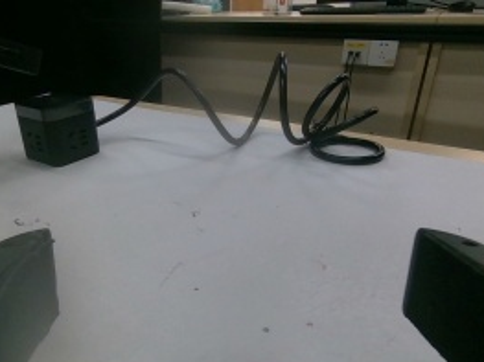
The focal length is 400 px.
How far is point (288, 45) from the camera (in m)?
1.477
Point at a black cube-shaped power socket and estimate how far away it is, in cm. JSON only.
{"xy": [56, 116], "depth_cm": 37.0}
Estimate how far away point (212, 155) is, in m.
0.406
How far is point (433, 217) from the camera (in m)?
0.284
